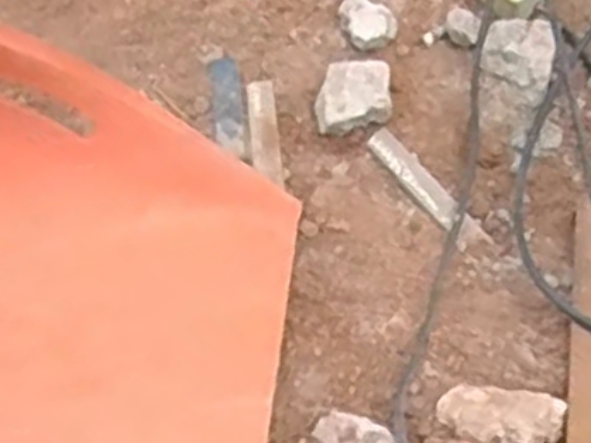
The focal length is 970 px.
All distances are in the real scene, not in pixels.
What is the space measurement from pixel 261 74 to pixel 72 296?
0.278 m

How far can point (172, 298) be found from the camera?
0.710 meters

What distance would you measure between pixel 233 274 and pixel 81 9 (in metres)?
0.339

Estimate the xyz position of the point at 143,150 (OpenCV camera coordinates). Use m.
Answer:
(-0.115, -0.053, 0.739)

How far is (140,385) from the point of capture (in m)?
0.685

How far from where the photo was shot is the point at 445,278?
0.777 meters

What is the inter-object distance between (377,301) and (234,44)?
28.7cm

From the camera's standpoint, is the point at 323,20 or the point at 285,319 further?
the point at 323,20

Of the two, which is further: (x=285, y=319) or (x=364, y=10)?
(x=364, y=10)

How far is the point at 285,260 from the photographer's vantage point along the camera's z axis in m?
0.736

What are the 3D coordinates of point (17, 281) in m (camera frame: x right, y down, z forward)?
(-0.201, 0.044, 0.707)

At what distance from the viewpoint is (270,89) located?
0.856m

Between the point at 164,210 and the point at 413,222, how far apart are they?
213mm

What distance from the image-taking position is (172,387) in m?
0.685

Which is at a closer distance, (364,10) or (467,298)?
(467,298)

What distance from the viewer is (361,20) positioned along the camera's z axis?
87.1 centimetres

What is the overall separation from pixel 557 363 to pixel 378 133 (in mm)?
253

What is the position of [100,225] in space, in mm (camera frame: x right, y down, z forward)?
(-144, 3, 726)

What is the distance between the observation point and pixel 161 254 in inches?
28.46

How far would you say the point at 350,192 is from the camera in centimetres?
81.0

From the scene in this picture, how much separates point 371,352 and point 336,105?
21.7 cm
